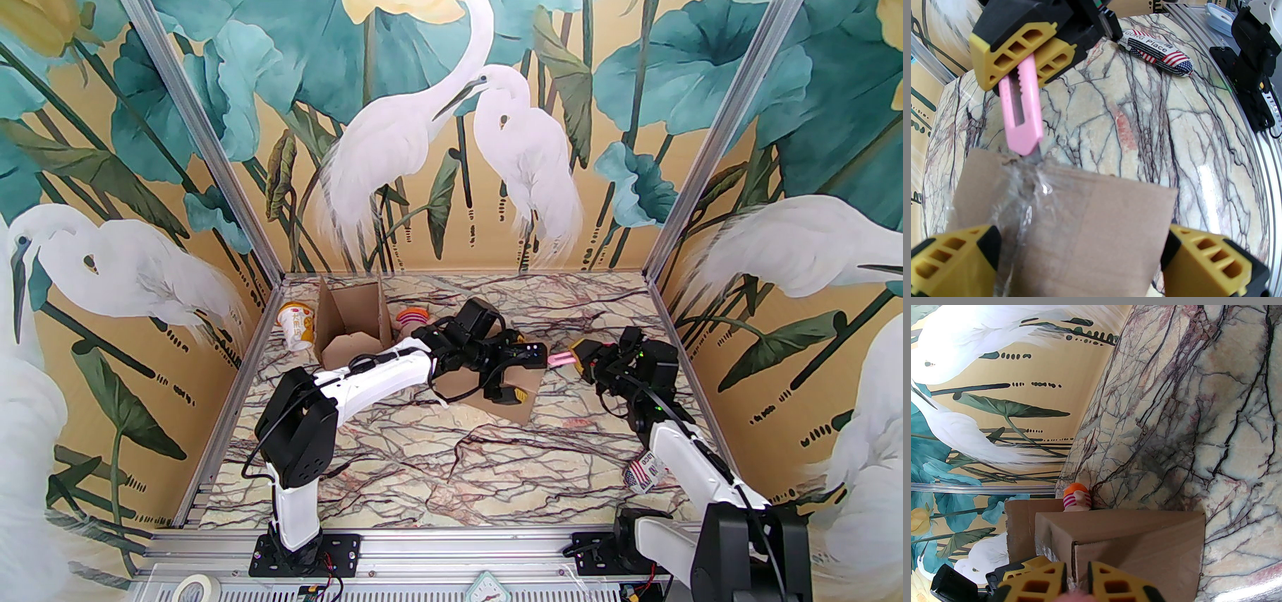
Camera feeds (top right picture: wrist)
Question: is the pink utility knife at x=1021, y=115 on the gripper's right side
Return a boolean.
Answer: False

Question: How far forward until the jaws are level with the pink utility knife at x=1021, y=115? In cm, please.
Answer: Estimated 5 centimeters.

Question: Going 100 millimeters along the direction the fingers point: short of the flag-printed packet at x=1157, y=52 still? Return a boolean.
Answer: True

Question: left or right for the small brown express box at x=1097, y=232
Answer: Right, no doubt.

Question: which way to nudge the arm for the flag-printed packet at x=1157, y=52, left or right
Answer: I'm going with right.

